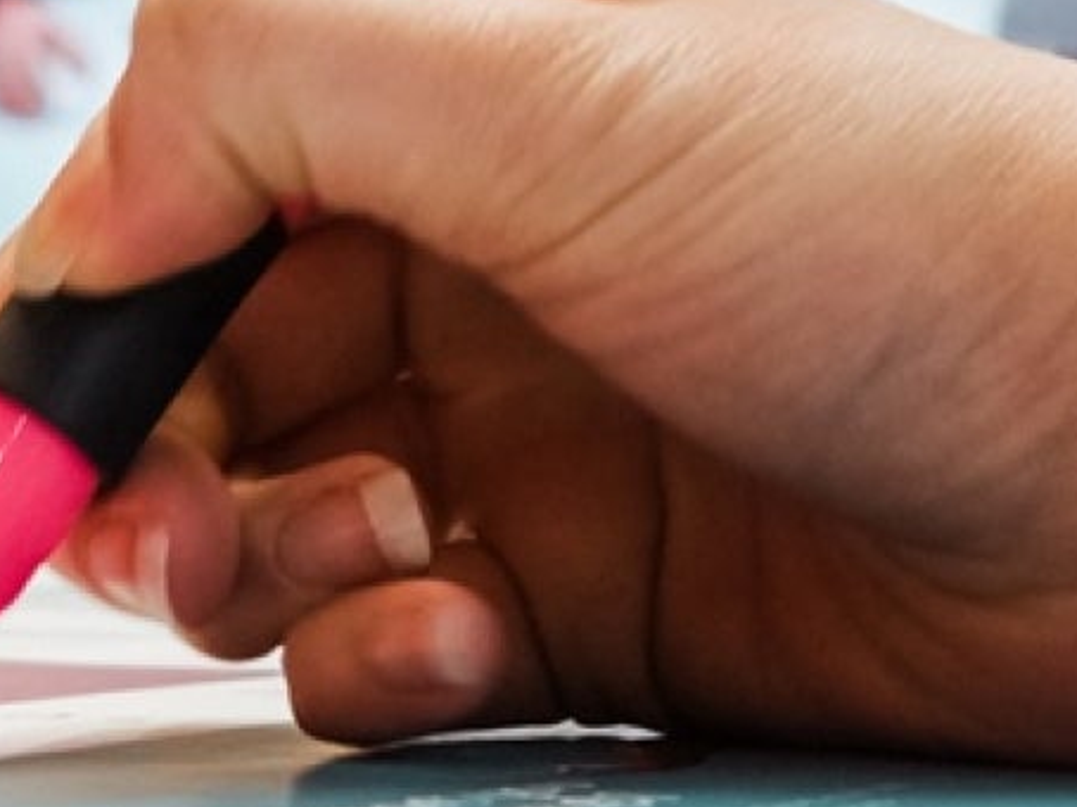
The image puts the black grip on highlighter near (115, 347) at a depth of 29 cm.
Relative to the camera, the surface at (575, 100) sits at a depth of 27 cm.
The surface at (1037, 342) is at a depth of 27 cm.
The surface at (679, 183) has a depth from the camera of 27 cm.
The scene depth at the surface at (1049, 606) is 28 cm.
